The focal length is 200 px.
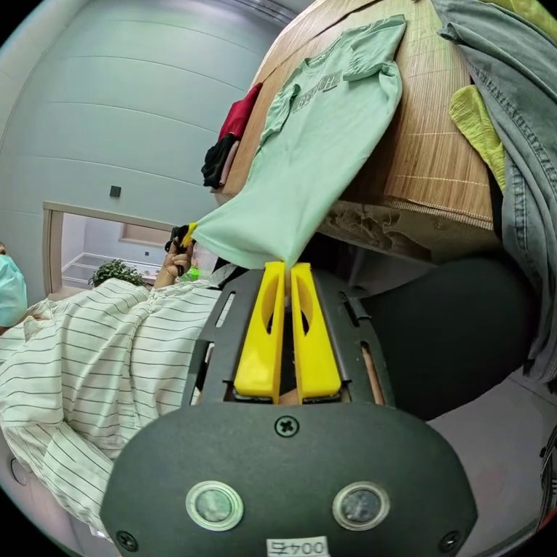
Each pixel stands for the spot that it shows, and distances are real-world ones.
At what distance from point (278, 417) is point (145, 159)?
2.445 metres

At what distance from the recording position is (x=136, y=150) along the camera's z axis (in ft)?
5.050

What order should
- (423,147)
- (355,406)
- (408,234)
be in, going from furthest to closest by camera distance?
(408,234) → (423,147) → (355,406)

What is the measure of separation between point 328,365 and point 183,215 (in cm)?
238.1

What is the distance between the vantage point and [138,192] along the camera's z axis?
1731 mm

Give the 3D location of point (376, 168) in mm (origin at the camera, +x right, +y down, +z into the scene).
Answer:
(160, -181, 279)

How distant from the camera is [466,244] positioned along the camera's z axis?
190 millimetres

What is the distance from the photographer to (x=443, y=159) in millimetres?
184

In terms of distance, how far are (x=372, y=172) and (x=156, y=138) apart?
2.310 meters

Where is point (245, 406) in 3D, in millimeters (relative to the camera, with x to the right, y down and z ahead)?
(-10, 36, 51)

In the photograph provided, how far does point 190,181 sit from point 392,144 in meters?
2.211

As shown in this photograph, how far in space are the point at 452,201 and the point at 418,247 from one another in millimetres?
127

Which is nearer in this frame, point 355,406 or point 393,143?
point 355,406

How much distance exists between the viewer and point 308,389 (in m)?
0.060

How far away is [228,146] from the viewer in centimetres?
109.0

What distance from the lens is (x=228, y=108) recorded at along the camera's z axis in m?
1.769

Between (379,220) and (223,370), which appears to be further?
(379,220)

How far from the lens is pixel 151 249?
4365 mm

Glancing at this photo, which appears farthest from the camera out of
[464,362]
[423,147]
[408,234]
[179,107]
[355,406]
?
[179,107]

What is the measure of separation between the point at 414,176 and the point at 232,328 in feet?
0.990

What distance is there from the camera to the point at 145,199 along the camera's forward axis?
1.796 metres

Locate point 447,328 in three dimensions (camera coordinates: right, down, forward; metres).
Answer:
(0.179, 0.056, 0.166)

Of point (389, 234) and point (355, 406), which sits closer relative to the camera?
point (355, 406)
